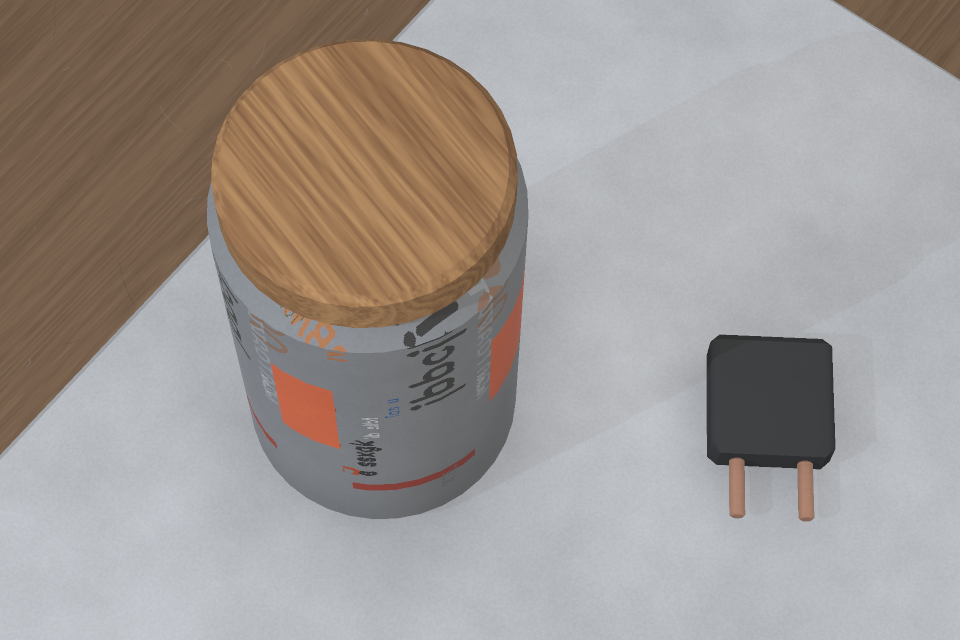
- does the jar at pixel (372, 272) sit closer to the lens than the charger at pixel (770, 410) does
Write 1 for yes and 0 for no.
- 1
- Could you check if the spot at pixel (234, 144) is closer to the camera than 69 cm? Write 1 for yes and 0 for no.
- 1
- Tell me whether the spot at pixel (220, 162) is closer to the camera than the spot at pixel (533, 521). Write 1 for yes and 0 for no.
- 1
- i need the depth for the spot at pixel (801, 15)
- Approx. 63.6 cm
- Which of the spot at pixel (871, 386) and the spot at pixel (223, 109) is the camera farther from?
- The spot at pixel (223, 109)
- From where this photo was taken, how far away is the spot at pixel (279, 76)?
- Approx. 46.4 cm
